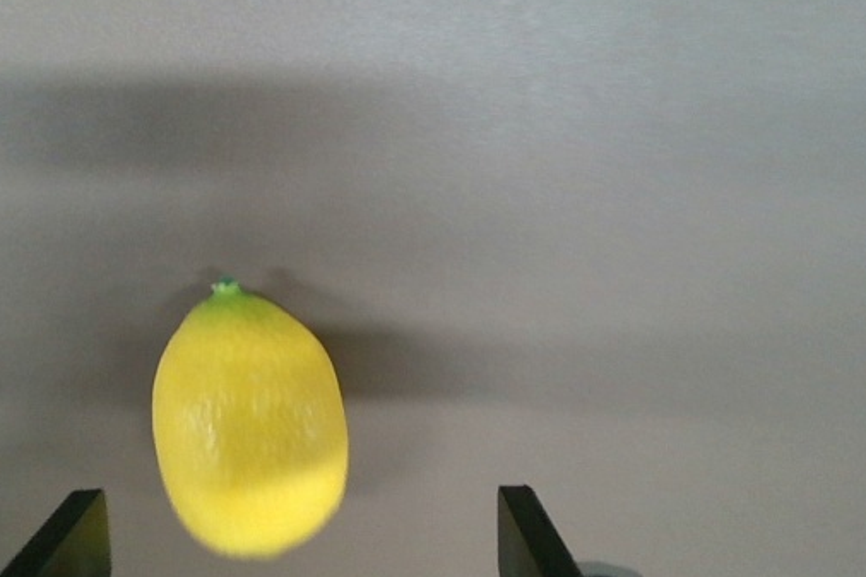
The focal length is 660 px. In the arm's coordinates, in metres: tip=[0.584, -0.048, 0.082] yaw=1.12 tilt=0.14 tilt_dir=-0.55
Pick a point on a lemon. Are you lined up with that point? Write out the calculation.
Lemon: pixel (250, 430)
Spot straight below the gripper: (312, 425)
Offset right in the picture ≈ -0.018 m
Offset up in the picture ≈ 0.002 m
Picture right, in the arm's axes = (cos(yaw), sin(yaw)) = (cos(1.12), sin(1.12)) = (0.436, 0.900)
Picture up, in the arm's axes = (-sin(yaw), cos(yaw)) = (-0.900, 0.436)
Move = offset right · picture right + offset up · picture up = -0.018 · (0.436, 0.900) + 0.002 · (-0.900, 0.436) = (-0.010, -0.015) m
Target = tip + move = (0.584, -0.048) + (-0.010, -0.015) = (0.574, -0.063) m
Length of the move = √((-0.010)² + (-0.015)²) = 0.018 m
Lined up (within 0.02 m)? 0.018 < 0.02, so yes
